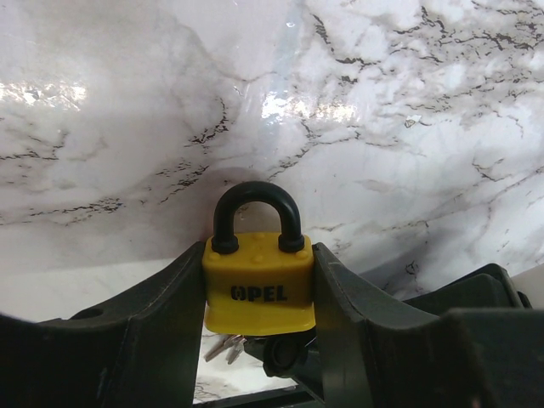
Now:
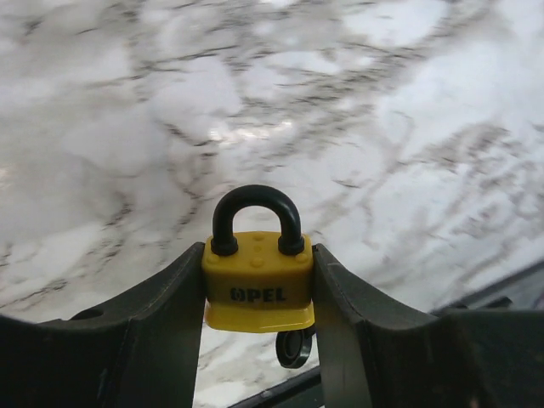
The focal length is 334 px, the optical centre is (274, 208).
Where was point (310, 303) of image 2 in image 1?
moved
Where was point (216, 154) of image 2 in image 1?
[357, 82]
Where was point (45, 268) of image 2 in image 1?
[101, 177]
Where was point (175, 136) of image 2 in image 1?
[318, 38]
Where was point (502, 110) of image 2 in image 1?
out of view
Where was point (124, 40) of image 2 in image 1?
out of view
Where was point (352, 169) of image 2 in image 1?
[499, 155]
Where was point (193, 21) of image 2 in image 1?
out of view
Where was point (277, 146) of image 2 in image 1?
[431, 95]
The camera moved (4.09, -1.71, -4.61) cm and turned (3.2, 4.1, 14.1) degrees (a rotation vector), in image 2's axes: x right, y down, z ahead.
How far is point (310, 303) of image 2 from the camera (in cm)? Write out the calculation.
Match in image 1: it moved, so can't triangulate
Depth ≈ 13.5 cm
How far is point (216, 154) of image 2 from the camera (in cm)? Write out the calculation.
Match in image 1: (357, 82)
Lens distortion: small
With the camera's turn undone = (357, 82) rotated by (-3.2, -4.1, -14.1) degrees = (301, 91)
Parallax in x = 301 - 216 = 85 px
Pixels from centre = 301 - 274 = 27 px
Depth = (focal length * move right - pixels from centre * move ahead) / parallax = (334 * 4.09 - 27 * (-4.61)) / 85 = (1366.06 - (-124.47)) / 85 = 1490.53 / 85 = 17.5 cm
